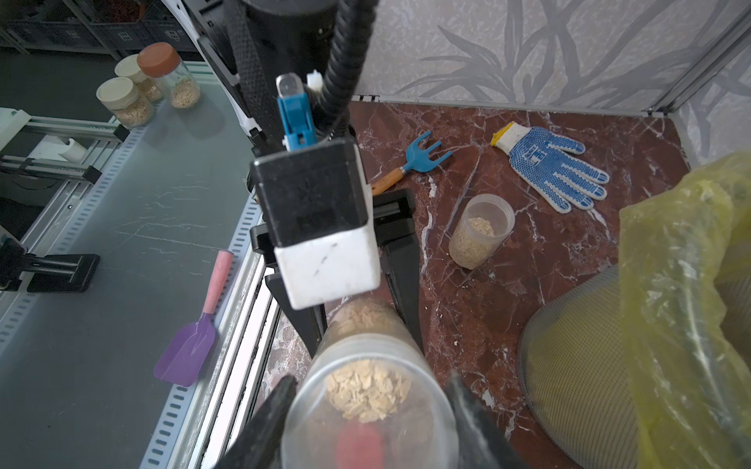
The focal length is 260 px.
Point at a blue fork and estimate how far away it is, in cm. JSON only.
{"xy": [421, 163], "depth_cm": 52.8}
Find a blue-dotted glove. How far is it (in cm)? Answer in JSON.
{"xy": [564, 178], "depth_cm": 50.2}
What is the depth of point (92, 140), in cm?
65.8
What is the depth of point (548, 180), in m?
0.503
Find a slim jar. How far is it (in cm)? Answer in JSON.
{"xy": [160, 62], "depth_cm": 58.0}
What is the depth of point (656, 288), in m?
0.157
